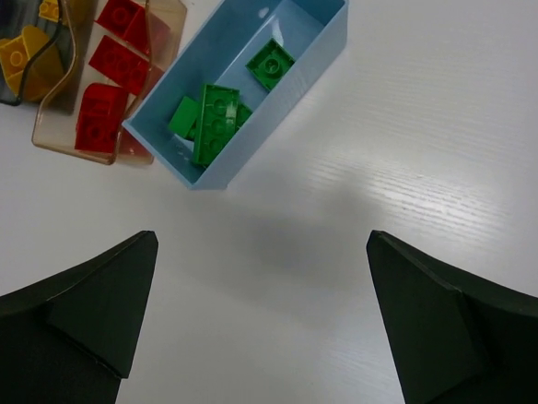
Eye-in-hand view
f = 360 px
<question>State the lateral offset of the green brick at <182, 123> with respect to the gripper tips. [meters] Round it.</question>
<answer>left by 0.07 m</answer>
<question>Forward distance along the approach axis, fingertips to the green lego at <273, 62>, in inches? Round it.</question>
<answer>roughly 8 in</answer>
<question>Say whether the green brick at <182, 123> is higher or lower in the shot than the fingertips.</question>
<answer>higher</answer>
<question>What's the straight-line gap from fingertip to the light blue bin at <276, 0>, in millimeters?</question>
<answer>roughly 240 mm</answer>
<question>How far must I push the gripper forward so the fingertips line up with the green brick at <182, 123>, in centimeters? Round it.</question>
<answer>roughly 16 cm</answer>
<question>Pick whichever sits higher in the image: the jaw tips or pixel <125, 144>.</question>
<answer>pixel <125, 144></answer>
